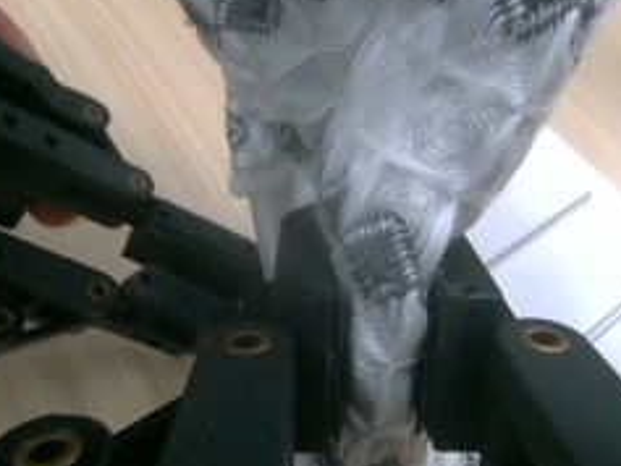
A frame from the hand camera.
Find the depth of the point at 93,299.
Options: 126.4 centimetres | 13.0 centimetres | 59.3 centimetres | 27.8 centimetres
13.0 centimetres

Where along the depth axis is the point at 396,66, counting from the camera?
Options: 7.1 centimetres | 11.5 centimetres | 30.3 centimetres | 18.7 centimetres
7.1 centimetres

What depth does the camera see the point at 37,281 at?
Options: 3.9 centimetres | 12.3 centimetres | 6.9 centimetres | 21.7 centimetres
12.3 centimetres

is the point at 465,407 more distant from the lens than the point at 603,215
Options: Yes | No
No

